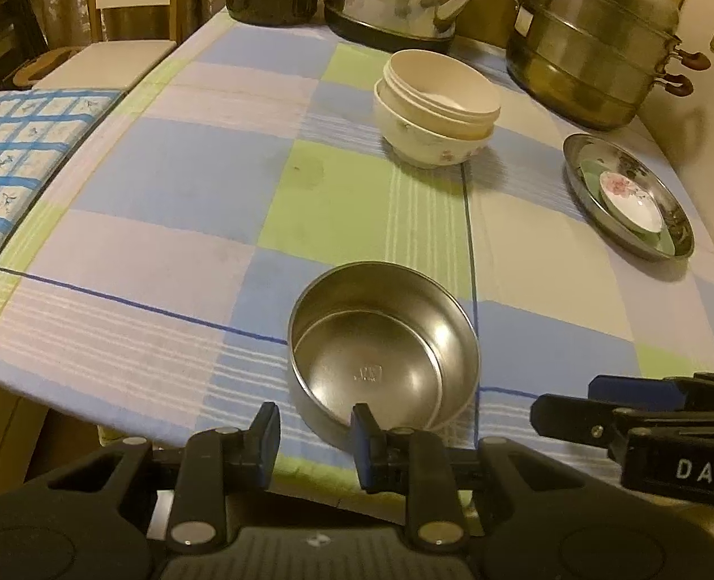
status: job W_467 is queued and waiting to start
Prompt: In the actual world, the point located at (676, 230) is how far from the steamer pot located at (595, 42)? Tell me briefly.
Response: I get 288 mm.

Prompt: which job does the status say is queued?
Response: job W_467

Prompt: Say whether the steamer pot located at (595, 42) is located less than 190 mm from the camera that shot this. True or false?
Response: false

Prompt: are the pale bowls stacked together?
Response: yes, they're stacked

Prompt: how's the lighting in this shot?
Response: it's a warm, yellowish indoor light that's bright enough to see the table clearly.

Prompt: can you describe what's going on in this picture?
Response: a black gripper is reaching toward an empty metal bowl near the edge of a table covered with a pastel patchwork cloth. further back there's a stack of pale bowls, a metal dish with smaller dishes in it, and some large metal pots.

